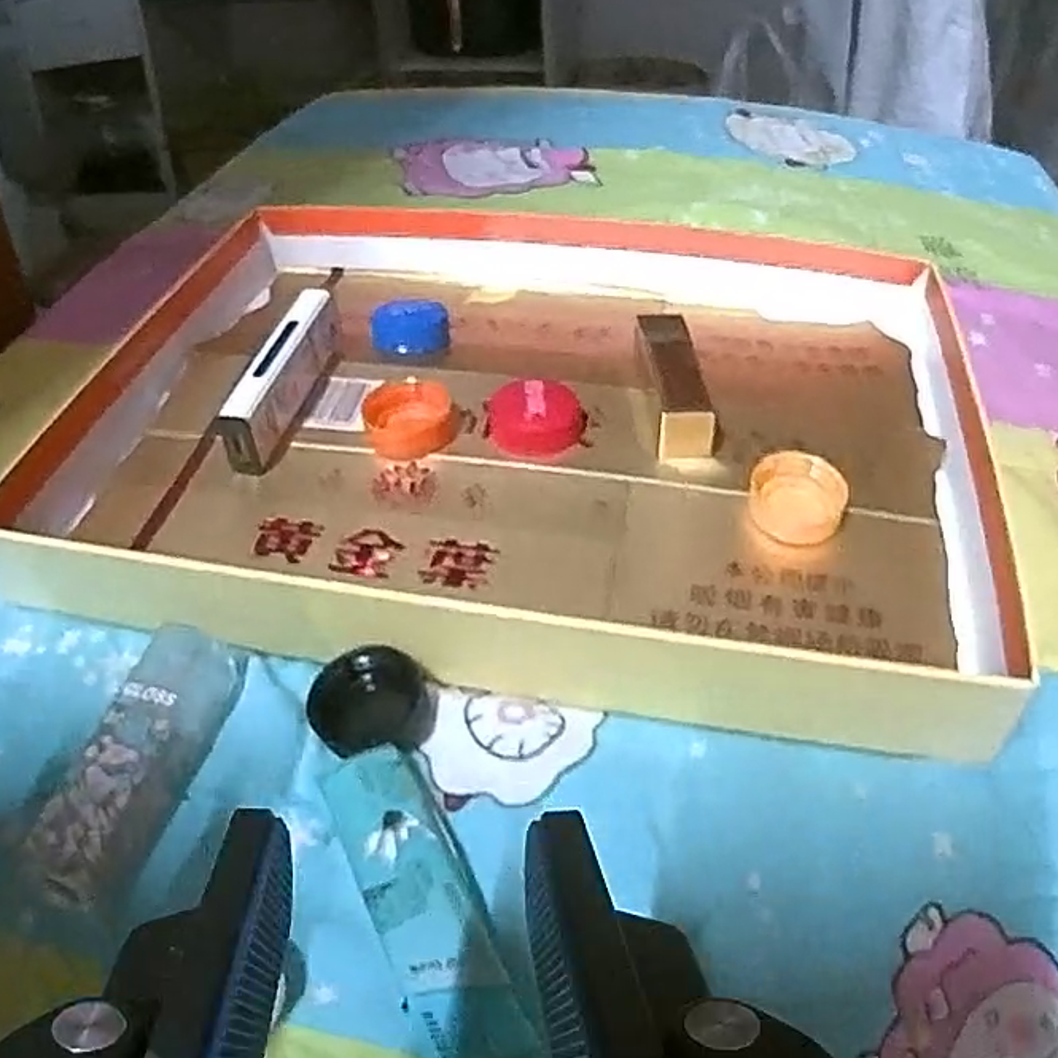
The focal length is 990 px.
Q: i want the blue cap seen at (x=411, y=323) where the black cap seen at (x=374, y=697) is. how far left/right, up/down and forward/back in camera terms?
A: left 0.8cm / down 12.7cm / back 12.5cm
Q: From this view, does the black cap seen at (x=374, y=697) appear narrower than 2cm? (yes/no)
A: no
